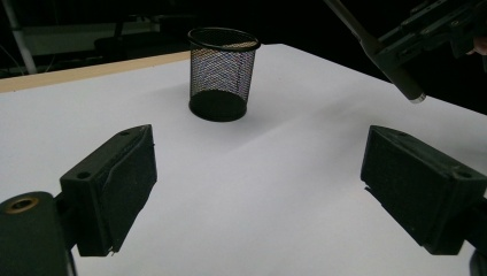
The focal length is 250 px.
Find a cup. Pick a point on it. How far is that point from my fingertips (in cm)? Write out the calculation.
Where the fingertips would meet: pixel (265, 142), depth ≈ 11.2 cm
Cup: pixel (222, 71), depth ≈ 29.4 cm
Ahead = object depth − fingertip depth = 29.4 − 11.2 = 18.2 cm
Right of the fingertips ≈ -3.5 cm
Down from the fingertips ≈ -8.0 cm
Straight-line distance = √(ahead² + right² + down²) = √(18.2² + (-3.5)² + (-8.0)²) = 20.2 cm
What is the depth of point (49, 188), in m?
0.215
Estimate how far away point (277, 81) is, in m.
0.476
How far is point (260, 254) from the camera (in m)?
0.192
